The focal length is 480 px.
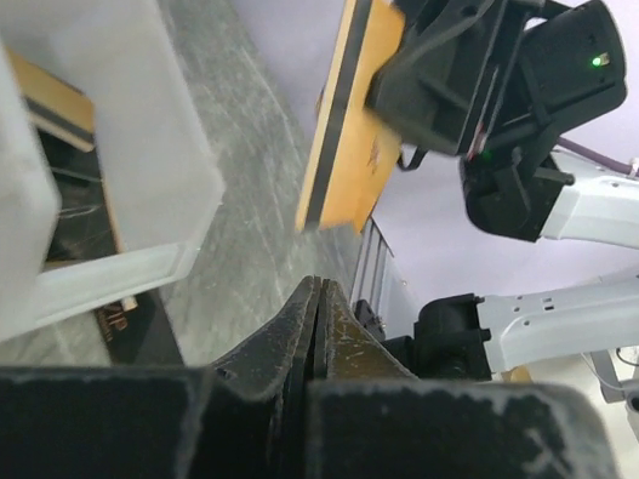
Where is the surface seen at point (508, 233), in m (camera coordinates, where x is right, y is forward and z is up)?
(0.139, 0.343, 0.004)

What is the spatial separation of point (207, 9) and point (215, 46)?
0.164ft

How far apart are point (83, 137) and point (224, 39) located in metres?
0.308

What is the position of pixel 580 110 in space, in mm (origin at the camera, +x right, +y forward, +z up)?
(171, 300, 84)

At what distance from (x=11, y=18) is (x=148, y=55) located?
0.076m

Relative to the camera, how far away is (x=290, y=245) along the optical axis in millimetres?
500

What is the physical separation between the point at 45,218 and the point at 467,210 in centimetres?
26.9

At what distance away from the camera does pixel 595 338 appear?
42.1 centimetres

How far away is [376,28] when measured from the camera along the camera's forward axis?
169 millimetres

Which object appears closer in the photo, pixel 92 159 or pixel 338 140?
pixel 338 140

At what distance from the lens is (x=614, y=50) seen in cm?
27.4

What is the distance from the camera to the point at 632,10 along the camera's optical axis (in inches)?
21.43

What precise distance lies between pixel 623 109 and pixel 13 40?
2.213 feet

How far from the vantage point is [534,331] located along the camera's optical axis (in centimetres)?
43.3

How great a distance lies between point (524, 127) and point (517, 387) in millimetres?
320

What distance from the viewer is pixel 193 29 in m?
0.468

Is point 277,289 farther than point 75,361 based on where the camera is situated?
Yes

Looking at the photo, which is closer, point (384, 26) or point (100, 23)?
point (384, 26)

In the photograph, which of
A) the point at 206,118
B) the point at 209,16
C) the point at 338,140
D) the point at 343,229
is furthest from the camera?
the point at 343,229

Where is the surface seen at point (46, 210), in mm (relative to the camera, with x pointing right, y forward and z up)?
(-100, 177, 11)

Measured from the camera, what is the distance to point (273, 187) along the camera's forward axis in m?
0.509

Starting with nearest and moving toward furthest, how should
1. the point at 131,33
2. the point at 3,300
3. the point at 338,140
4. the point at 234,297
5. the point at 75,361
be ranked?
the point at 338,140, the point at 3,300, the point at 75,361, the point at 131,33, the point at 234,297

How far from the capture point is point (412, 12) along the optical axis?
0.219 metres
